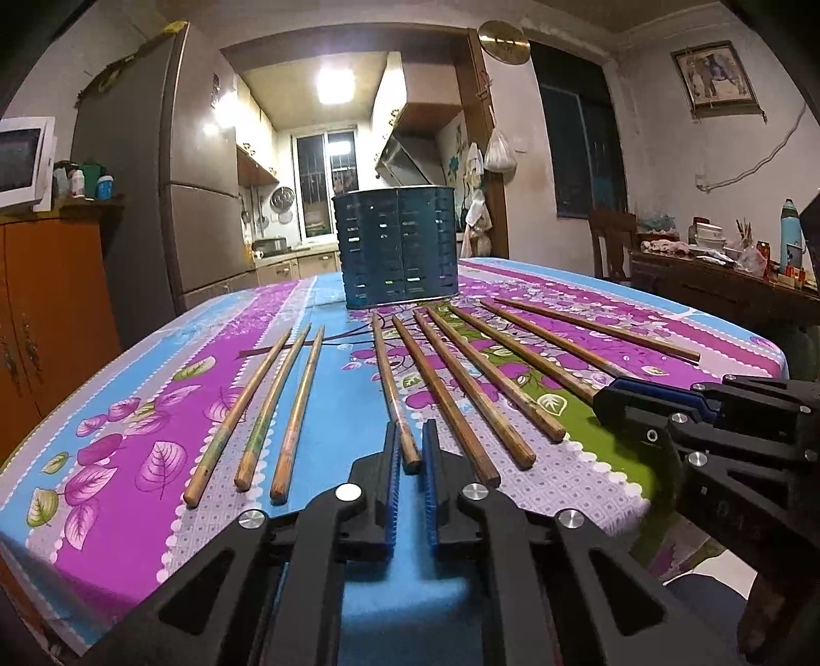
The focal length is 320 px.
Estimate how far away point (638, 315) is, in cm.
26.6
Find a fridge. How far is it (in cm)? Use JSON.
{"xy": [175, 248], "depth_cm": 70.2}
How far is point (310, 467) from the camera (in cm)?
12.3
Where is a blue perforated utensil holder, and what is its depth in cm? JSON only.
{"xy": [397, 234], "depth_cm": 34.8}
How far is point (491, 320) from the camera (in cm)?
28.9
